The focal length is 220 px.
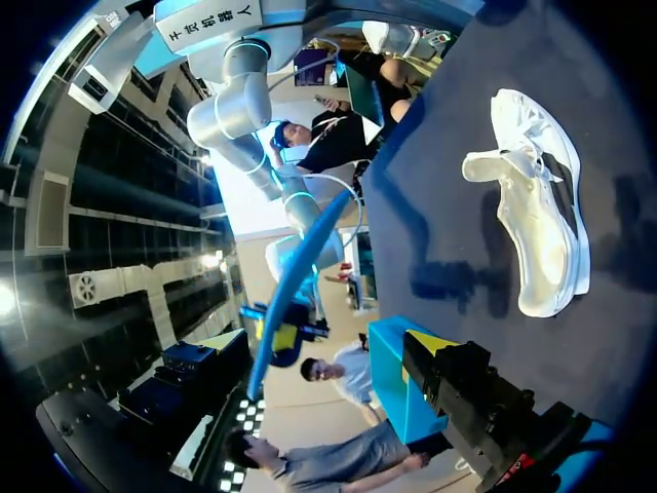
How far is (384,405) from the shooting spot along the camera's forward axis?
0.62 m

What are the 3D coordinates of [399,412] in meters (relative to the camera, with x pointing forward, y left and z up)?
(0.560, -0.249, -0.549)

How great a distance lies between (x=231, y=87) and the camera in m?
0.33

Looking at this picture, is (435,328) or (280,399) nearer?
(435,328)

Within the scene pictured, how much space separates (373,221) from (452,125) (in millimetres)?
672

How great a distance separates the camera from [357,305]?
185.6cm

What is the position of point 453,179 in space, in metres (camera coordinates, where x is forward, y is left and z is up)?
(0.389, -0.270, 0.154)

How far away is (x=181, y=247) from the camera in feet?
13.69

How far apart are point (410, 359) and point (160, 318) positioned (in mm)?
4759

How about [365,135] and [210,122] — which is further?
[365,135]

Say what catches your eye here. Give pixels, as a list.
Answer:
- shoe (533, 205)

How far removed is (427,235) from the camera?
1.773 ft

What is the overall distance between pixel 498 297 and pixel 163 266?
190.65 inches

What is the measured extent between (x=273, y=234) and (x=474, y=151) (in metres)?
2.24

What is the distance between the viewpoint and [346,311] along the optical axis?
2.51 metres

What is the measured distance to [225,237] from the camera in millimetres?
5591

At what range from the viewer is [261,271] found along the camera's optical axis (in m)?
2.42

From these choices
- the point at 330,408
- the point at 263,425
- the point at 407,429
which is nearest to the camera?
the point at 407,429
